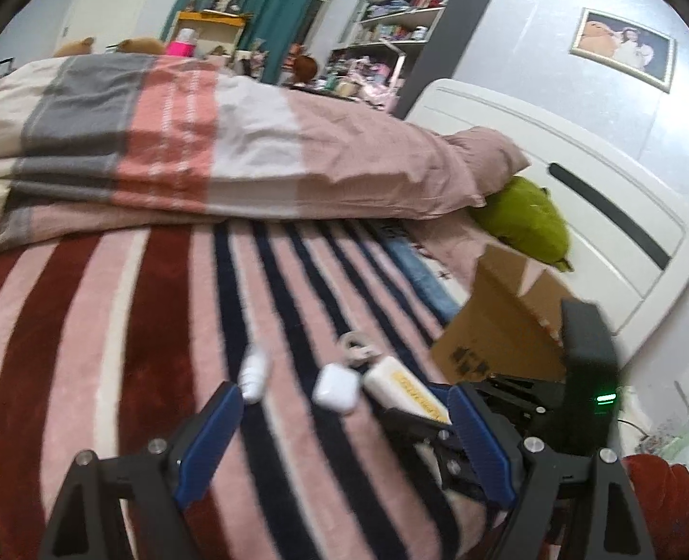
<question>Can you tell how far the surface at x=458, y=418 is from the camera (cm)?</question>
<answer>10.1 cm</answer>
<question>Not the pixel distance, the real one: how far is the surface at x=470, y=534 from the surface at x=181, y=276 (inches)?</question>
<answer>17.6 in</answer>
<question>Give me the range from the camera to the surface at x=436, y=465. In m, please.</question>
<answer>0.250 m</answer>
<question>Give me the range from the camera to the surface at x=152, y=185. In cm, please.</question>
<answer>36.1 cm</answer>
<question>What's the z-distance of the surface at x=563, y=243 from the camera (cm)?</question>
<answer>68.2 cm</answer>
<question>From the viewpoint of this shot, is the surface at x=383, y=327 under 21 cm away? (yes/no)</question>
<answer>No</answer>
